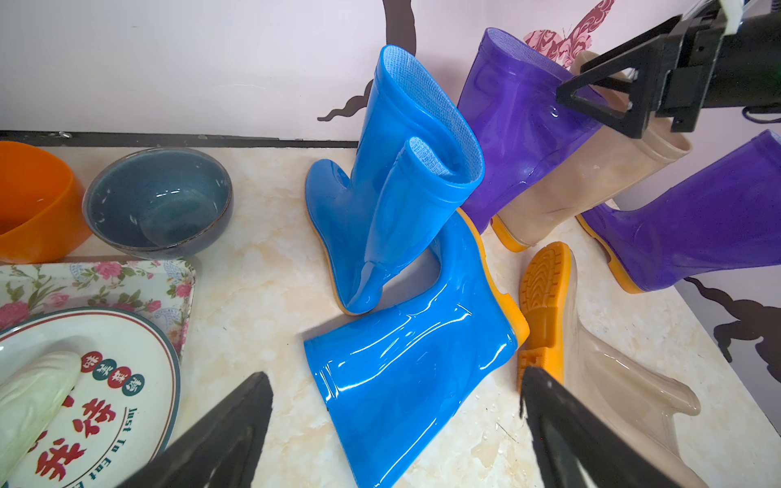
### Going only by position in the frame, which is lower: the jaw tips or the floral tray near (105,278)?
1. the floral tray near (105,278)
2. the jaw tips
2. the jaw tips

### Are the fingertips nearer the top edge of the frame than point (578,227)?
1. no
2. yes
1. no

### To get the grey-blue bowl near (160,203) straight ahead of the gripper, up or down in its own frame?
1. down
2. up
1. down

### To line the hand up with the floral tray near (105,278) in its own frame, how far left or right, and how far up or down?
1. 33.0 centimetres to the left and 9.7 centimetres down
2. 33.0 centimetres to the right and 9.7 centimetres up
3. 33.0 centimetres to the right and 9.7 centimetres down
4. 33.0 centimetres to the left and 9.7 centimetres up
1. 33.0 centimetres to the left and 9.7 centimetres down

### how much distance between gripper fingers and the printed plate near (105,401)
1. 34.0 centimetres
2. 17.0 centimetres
1. 34.0 centimetres

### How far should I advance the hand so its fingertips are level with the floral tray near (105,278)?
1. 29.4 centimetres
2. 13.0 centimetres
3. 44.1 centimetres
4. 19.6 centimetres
4. 19.6 centimetres

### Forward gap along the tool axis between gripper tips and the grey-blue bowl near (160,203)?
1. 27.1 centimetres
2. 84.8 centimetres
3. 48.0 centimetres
1. 27.1 centimetres

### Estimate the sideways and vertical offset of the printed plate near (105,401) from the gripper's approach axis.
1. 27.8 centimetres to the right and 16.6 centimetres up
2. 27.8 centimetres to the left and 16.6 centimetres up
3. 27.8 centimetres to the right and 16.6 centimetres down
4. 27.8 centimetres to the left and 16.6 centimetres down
4. 27.8 centimetres to the left and 16.6 centimetres down

